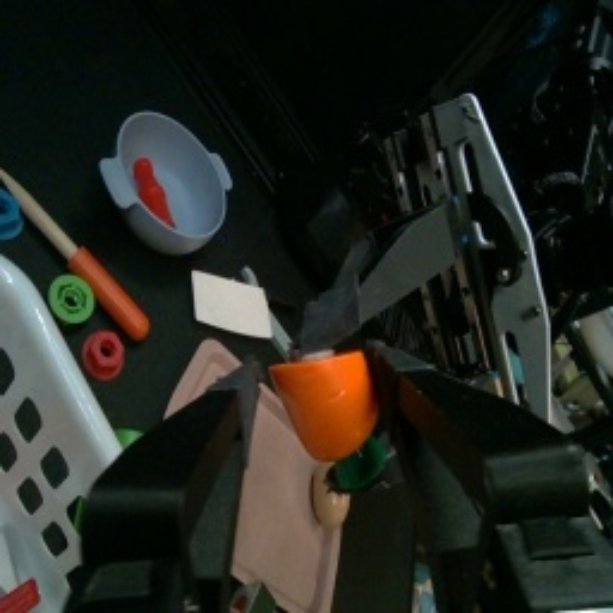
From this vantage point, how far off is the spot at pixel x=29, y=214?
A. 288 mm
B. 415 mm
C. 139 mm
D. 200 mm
A
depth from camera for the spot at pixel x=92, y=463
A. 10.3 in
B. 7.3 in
B
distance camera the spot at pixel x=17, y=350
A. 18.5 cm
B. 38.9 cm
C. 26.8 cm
A
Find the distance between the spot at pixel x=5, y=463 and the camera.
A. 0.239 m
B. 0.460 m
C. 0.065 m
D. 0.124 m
A
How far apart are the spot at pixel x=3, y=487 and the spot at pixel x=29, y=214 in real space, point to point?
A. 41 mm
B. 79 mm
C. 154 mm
C
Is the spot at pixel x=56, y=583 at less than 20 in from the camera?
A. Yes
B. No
A
